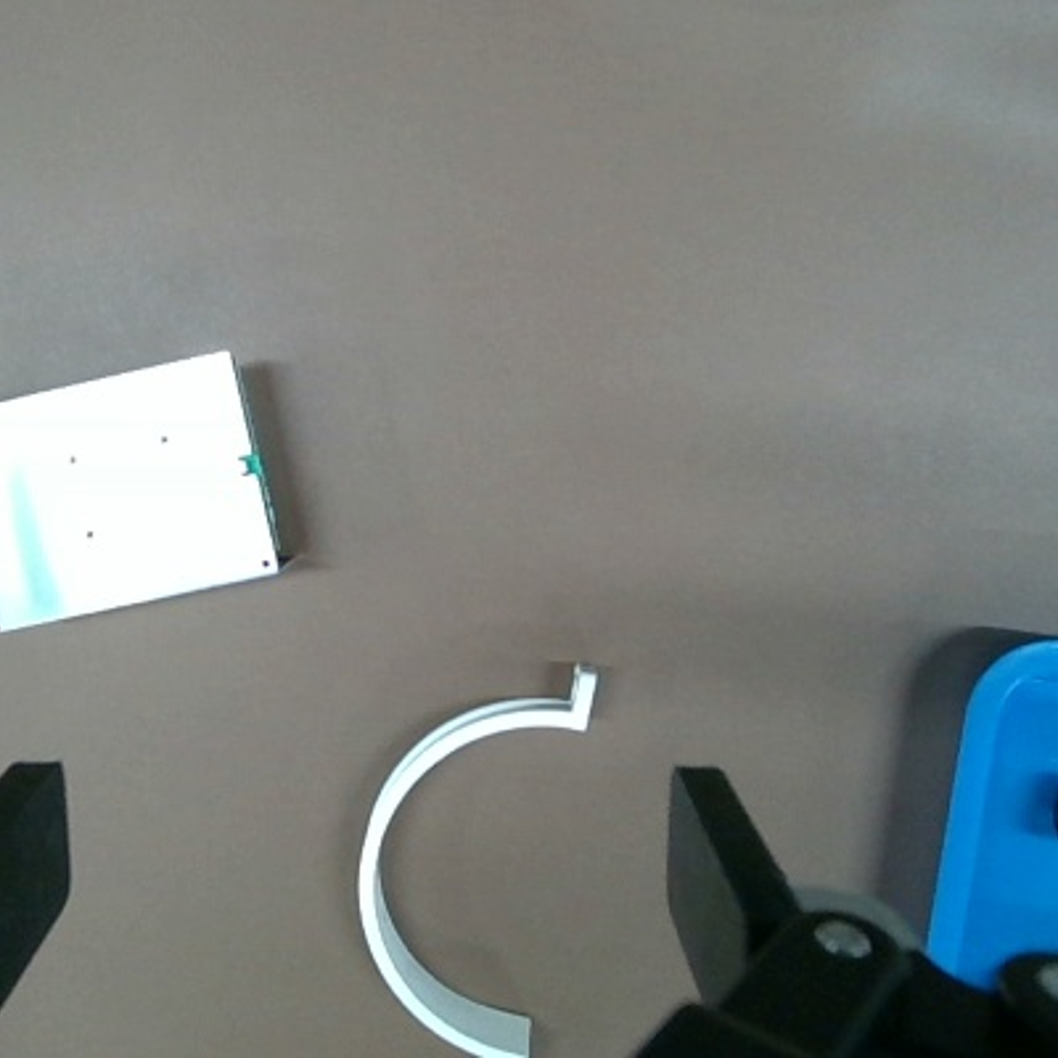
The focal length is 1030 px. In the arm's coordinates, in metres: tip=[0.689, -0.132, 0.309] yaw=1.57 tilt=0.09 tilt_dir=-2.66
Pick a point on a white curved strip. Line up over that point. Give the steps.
White curved strip: pixel (450, 1006)
Going straight down, the gripper lands at: (440, 563)
Offset right in the image ~ 0.001 m
Offset up in the image ~ -0.207 m
Image right, in the arm's axes = (cos(yaw), sin(yaw)) = (cos(1.57), sin(1.57)) = (0.001, 1.000)
Image up, in the arm's axes = (-sin(yaw), cos(yaw)) = (-1.000, 0.001)
Move = offset right * image right + offset up * image up = 0.001 * (0.001, 1.000) + (-0.207) * (-1.000, 0.001) = (0.207, 0.001) m
New position = tip + move = (0.689, -0.132) + (0.207, 0.001) = (0.896, -0.131) m
Distance to move = sqrt(0.207**2 + 0.001**2) = 0.207 m
Already lined up (within 0.02 m)? 0.207 >= 0.02, so no
